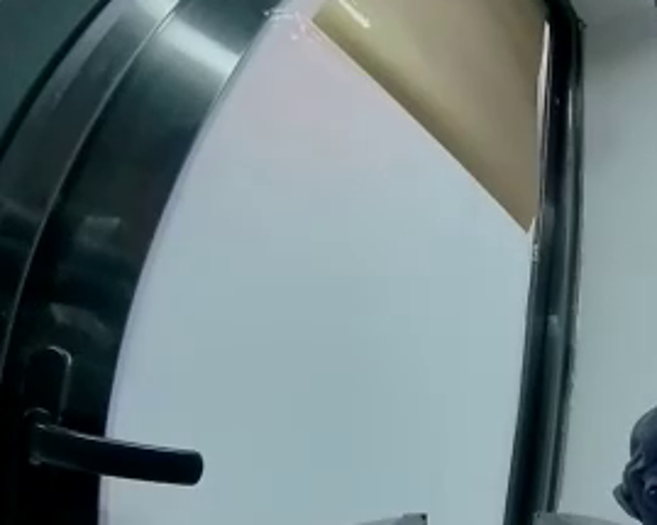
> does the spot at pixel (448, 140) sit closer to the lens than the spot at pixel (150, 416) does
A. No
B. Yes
A. No
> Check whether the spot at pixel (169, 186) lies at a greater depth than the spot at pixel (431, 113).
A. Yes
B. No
B. No
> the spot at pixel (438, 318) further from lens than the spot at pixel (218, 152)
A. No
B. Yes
B. Yes
